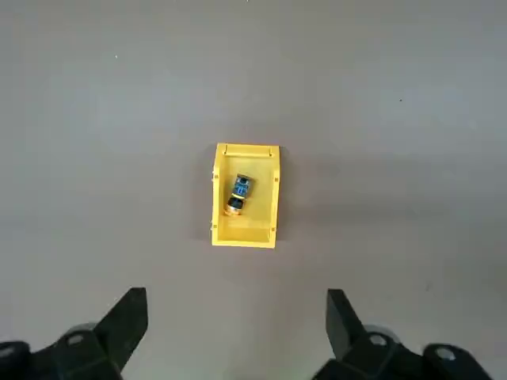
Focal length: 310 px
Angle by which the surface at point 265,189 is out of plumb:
88°
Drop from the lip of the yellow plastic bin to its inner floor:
7cm
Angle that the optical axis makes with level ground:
79°
